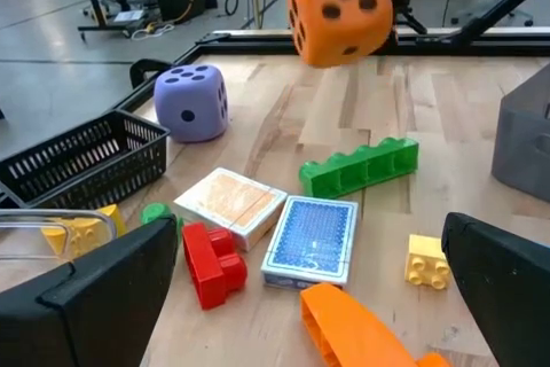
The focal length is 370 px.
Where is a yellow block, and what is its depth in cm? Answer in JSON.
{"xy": [427, 267], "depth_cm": 26.9}
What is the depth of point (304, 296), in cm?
24.4
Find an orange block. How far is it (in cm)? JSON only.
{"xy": [353, 338], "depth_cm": 21.6}
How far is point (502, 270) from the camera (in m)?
0.082
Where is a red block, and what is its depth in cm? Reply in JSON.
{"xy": [219, 271], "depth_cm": 26.9}
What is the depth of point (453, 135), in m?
0.447
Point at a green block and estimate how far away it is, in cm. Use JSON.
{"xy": [334, 178], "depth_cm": 36.3}
